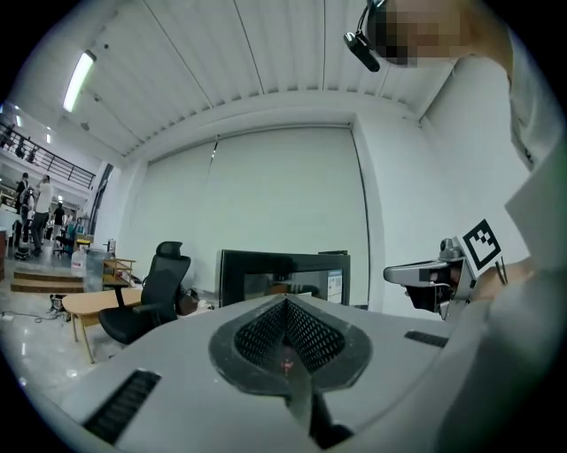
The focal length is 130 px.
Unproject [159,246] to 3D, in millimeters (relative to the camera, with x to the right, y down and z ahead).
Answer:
(-1239, 186, 1054)

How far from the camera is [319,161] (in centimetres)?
128.8

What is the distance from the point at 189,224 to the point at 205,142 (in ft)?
4.024

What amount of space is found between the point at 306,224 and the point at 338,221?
301mm

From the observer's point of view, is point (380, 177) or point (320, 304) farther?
point (380, 177)

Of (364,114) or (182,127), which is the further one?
(182,127)

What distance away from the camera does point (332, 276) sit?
0.360 metres

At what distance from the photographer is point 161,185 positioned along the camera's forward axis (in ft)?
5.234

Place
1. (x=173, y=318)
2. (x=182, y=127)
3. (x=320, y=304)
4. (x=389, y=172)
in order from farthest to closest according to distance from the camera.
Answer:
(x=182, y=127) → (x=389, y=172) → (x=173, y=318) → (x=320, y=304)

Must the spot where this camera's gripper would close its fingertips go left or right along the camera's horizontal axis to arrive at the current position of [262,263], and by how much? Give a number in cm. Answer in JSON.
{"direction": "left", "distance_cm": 4.9}

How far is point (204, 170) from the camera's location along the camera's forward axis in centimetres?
149.4

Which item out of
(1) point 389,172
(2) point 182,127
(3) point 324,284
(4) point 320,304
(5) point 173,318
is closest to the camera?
(4) point 320,304

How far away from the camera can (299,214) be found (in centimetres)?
121.8

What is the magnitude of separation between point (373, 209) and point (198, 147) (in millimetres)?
2343

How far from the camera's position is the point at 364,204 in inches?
45.41

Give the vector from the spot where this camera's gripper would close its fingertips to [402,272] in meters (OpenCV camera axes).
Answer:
(0.181, 0.018, 0.054)

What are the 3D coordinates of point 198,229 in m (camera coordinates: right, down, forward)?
(-0.927, 0.019, 1.340)

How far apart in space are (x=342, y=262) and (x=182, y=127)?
8.300 feet

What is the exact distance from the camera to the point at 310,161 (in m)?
1.300

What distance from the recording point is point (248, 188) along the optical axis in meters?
1.339

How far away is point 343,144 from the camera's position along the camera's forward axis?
1293 mm

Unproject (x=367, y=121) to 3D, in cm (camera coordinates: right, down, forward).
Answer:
(92.3, -116.9, 109.5)

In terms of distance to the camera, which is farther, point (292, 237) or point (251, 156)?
point (251, 156)

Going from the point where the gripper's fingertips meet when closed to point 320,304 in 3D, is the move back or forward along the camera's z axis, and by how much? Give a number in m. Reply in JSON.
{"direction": "back", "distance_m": 0.019}

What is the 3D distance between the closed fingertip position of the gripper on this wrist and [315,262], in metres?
0.239

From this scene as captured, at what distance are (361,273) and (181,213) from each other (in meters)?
2.070

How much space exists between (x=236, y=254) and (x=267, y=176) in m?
1.245
